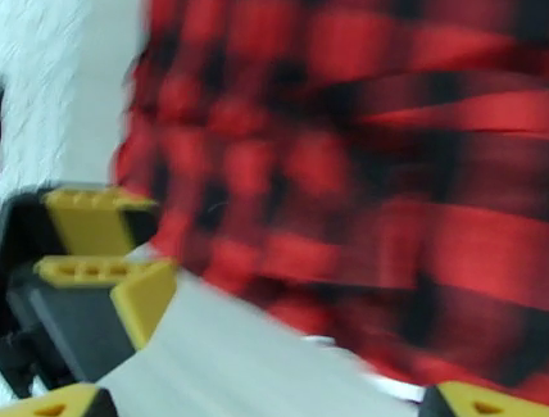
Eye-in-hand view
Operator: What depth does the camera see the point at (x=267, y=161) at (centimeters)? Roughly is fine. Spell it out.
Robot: thirty-five centimetres
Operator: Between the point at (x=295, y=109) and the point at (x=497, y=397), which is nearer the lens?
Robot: the point at (x=497, y=397)
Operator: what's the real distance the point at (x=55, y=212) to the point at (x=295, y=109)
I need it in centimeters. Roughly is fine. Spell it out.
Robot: sixteen centimetres
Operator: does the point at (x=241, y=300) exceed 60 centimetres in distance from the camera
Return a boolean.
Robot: false
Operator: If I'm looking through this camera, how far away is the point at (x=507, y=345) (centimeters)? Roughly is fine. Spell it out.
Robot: twenty-two centimetres
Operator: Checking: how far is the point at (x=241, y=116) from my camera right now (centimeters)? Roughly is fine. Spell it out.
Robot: thirty-eight centimetres
